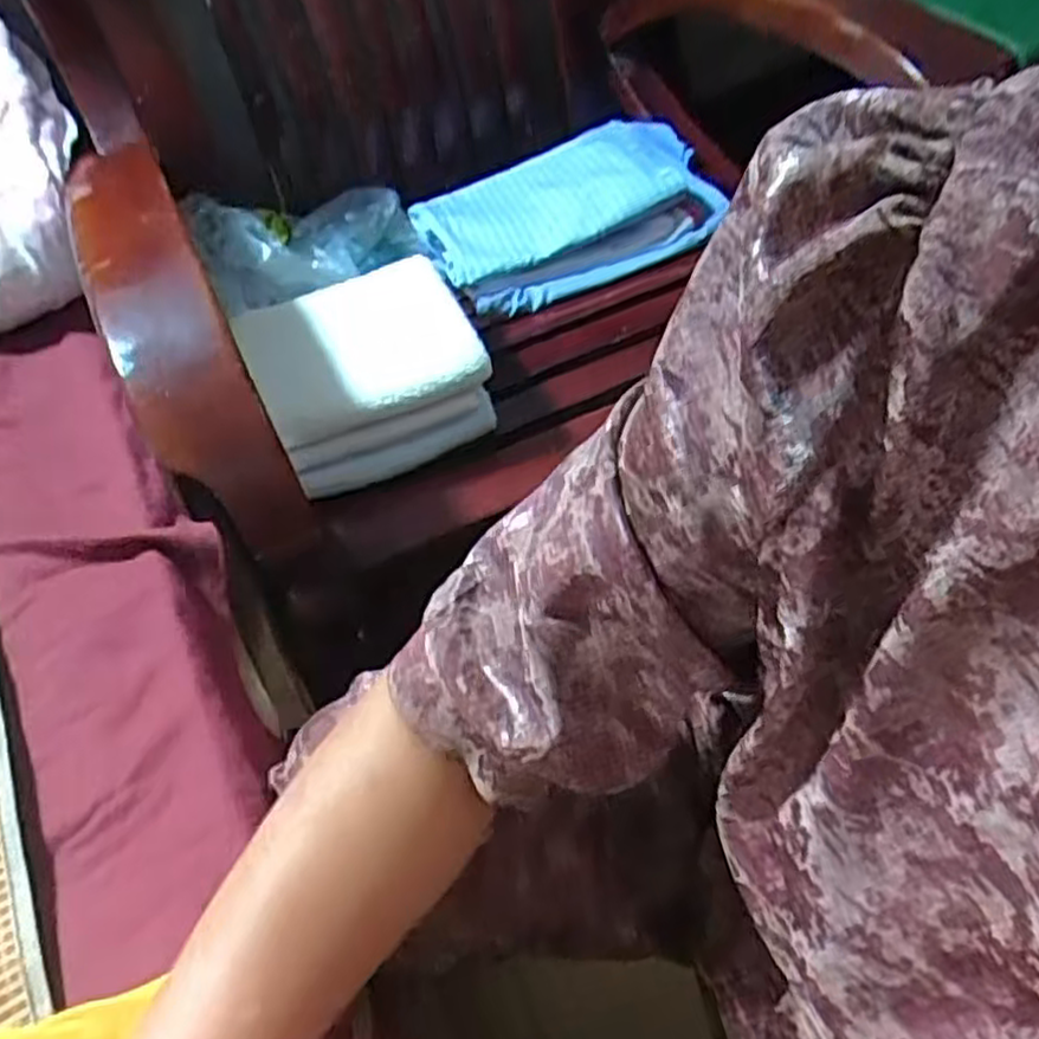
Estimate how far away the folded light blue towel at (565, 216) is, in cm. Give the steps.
Endpoints: (434, 263), (693, 151)
Real span ≈ 29.4 cm
Span in the image = √((693 − 434)² + (263 − 151)²) = 282 px
Focal length ≈ 890 px
Depth = focal length × real span / span in the image = 890 × 29.4 / 282 = 92.8 cm
